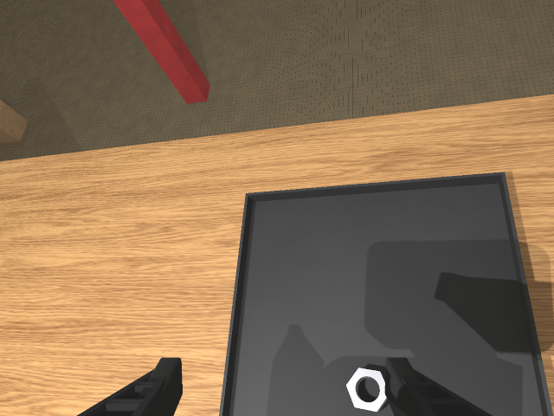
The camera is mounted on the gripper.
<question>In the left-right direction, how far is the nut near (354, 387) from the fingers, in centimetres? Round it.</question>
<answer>Right: 5 centimetres.</answer>
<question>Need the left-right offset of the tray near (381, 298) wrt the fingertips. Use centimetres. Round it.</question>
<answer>Right: 8 centimetres.</answer>
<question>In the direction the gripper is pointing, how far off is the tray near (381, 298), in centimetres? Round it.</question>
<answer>19 centimetres.</answer>
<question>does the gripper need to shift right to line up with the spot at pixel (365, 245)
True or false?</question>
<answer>True.</answer>
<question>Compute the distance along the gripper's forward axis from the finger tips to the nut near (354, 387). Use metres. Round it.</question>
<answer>0.15 metres.</answer>
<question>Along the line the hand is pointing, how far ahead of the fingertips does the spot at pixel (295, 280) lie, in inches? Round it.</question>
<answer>8 inches.</answer>
